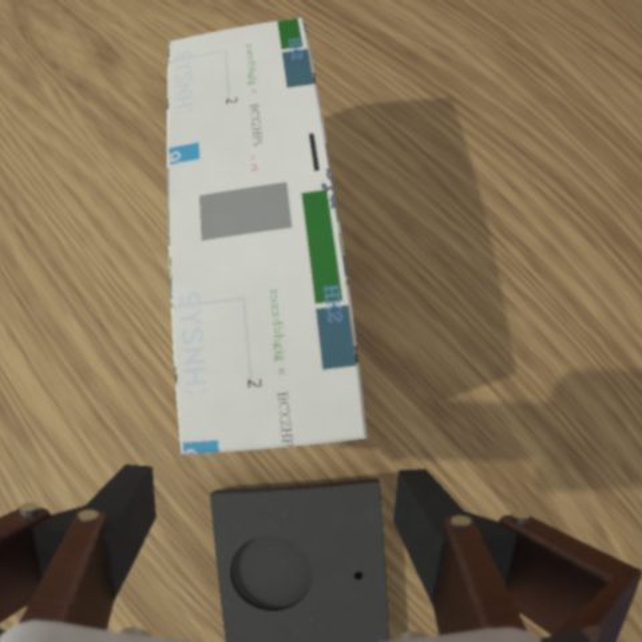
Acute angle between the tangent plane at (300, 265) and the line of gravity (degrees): 90
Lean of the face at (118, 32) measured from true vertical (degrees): 90
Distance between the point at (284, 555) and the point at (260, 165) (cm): 15.8
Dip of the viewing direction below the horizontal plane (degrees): 79
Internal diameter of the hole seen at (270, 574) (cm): 3.6
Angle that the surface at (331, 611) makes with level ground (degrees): 0
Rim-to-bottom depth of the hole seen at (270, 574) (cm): 0.5
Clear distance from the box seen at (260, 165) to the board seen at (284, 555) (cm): 2.2
